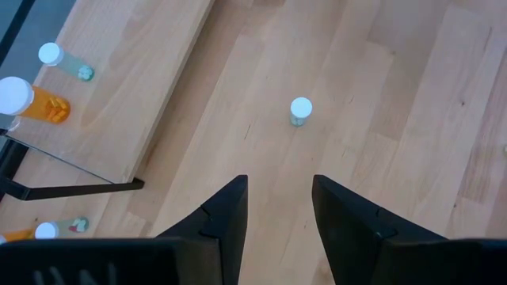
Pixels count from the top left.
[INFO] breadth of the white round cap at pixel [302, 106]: 0.026 m
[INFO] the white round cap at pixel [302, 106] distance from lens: 0.322 m
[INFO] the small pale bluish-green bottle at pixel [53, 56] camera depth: 0.306 m
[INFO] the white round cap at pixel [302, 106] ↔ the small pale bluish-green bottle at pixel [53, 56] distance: 0.308 m
